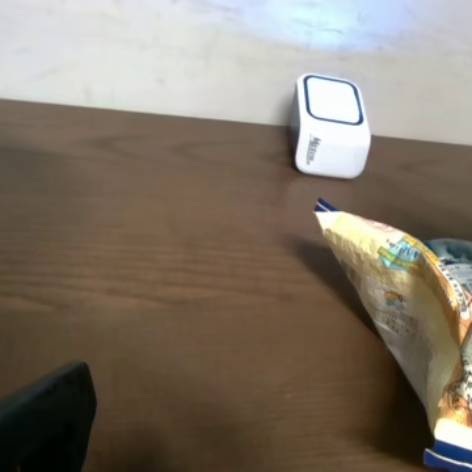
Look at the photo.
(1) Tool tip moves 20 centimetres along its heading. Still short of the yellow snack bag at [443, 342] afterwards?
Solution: No
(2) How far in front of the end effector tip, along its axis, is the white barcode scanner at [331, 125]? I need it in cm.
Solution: 43.3 centimetres
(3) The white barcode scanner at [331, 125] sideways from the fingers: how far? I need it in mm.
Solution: Right 43 millimetres
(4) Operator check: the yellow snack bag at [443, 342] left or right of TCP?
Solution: Right
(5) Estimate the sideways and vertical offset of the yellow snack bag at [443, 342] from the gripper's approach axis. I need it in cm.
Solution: Right 8.3 centimetres, then down 8.2 centimetres
